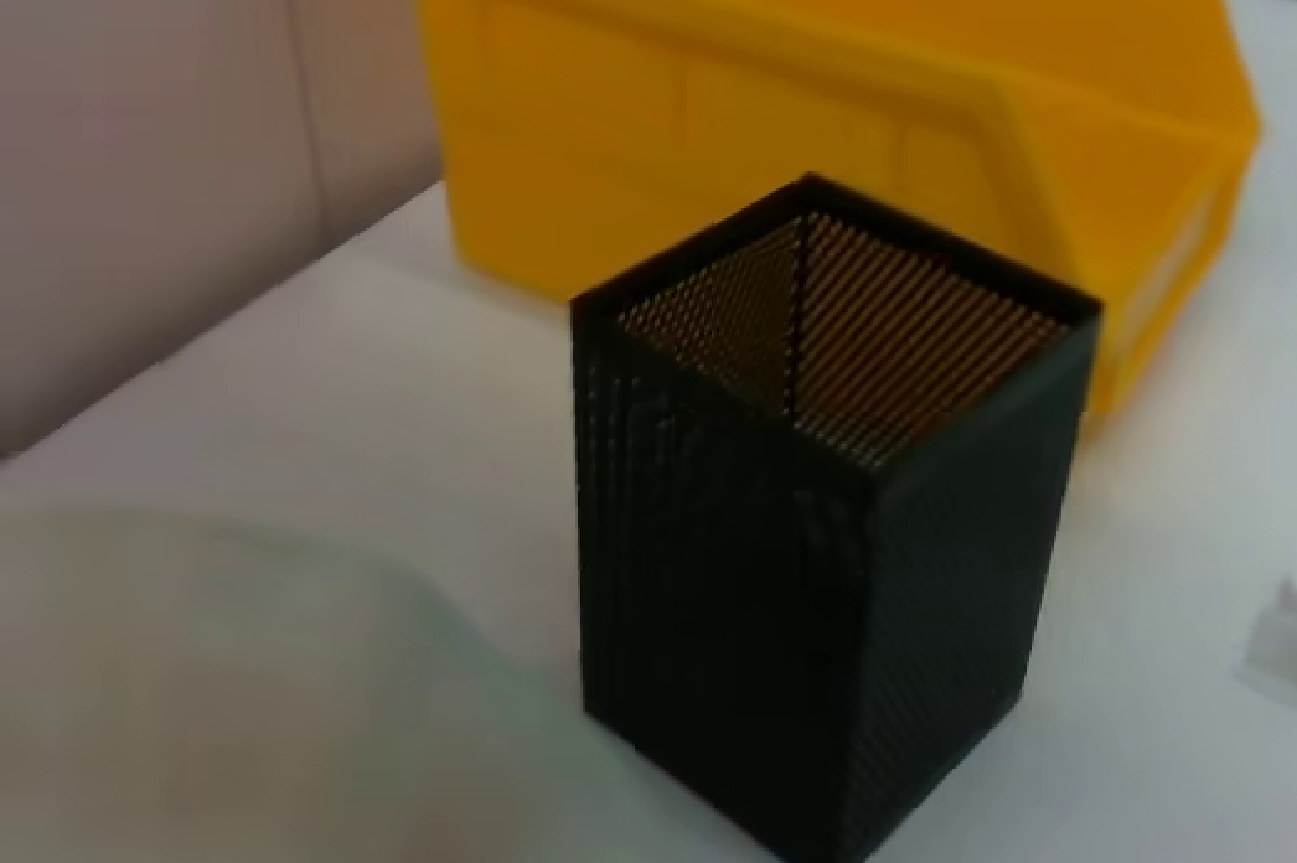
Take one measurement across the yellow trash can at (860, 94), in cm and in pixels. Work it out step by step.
Real size ≈ 23.6 cm
Opposite edges: (421, 6), (1240, 171)
Apparent size = √((1240 − 421)² + (171 − 6)²) = 835 px
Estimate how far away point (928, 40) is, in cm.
47.9
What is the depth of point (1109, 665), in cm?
35.6
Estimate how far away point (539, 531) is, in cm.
38.0
